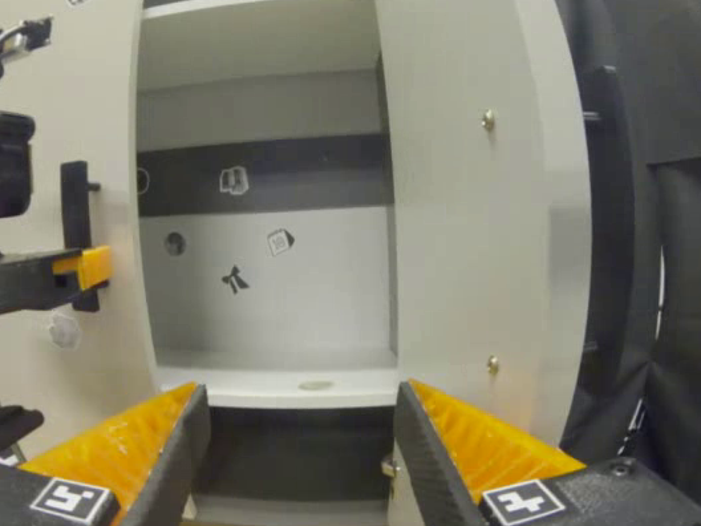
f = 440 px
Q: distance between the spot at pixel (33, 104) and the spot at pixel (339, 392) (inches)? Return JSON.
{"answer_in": 9.5}

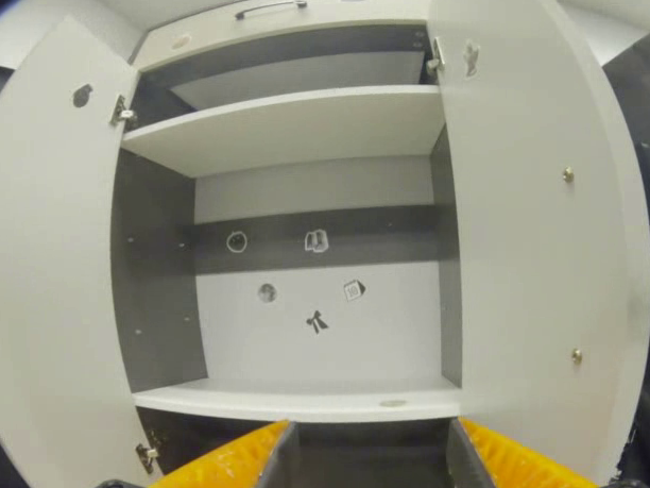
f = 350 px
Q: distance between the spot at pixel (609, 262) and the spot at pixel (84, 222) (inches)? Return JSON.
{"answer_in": 11.9}

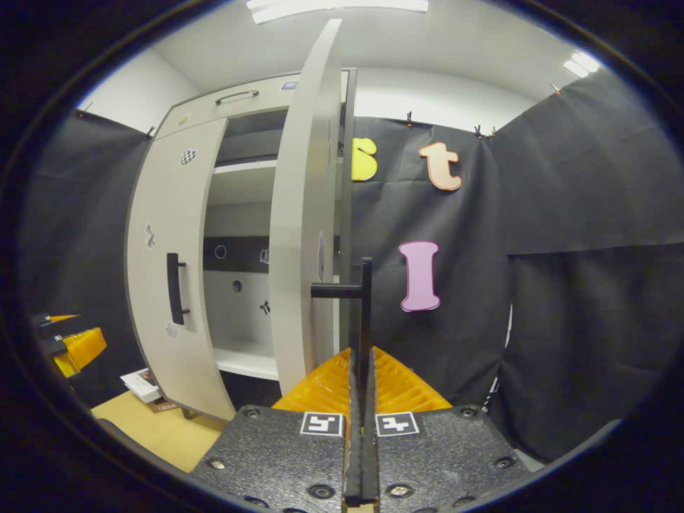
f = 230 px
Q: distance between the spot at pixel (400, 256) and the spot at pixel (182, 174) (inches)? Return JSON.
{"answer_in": 15.8}

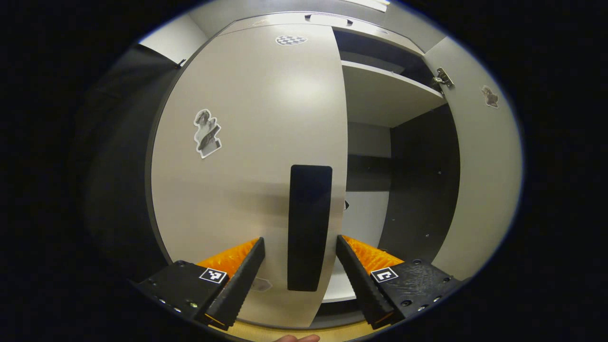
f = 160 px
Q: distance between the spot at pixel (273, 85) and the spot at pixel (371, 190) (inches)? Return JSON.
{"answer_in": 16.1}

